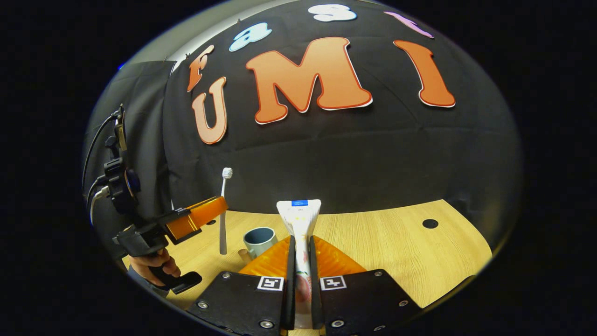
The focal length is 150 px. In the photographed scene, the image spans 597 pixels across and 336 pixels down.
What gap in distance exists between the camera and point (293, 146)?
0.45 metres

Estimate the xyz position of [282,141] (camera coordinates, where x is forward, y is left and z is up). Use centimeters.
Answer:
(45.2, 5.5, 10.7)

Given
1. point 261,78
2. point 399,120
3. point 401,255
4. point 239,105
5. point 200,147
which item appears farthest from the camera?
point 200,147

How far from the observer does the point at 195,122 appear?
572mm

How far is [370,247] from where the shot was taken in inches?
11.39

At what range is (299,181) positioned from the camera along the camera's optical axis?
48.5 centimetres

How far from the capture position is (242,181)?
0.56m

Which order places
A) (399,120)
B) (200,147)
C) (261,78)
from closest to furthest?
(399,120)
(261,78)
(200,147)

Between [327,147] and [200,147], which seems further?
[200,147]

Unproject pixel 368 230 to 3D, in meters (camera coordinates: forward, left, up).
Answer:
(0.354, -0.190, -0.184)

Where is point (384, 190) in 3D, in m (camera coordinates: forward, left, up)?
(0.409, -0.262, -0.065)

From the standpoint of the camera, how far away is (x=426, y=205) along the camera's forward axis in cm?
36.8

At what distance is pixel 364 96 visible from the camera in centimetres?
32.0

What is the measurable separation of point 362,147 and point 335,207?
240 millimetres

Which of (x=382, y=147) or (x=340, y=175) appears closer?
(x=382, y=147)

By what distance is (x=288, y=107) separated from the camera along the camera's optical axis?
403 millimetres

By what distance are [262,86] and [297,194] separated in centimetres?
43.0

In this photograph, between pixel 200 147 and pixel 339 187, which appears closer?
pixel 339 187

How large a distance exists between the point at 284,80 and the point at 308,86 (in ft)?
0.27

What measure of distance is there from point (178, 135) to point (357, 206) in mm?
956

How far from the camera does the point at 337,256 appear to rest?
0.311 feet

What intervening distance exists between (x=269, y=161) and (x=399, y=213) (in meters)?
0.48

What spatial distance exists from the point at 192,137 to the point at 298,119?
59.0 cm
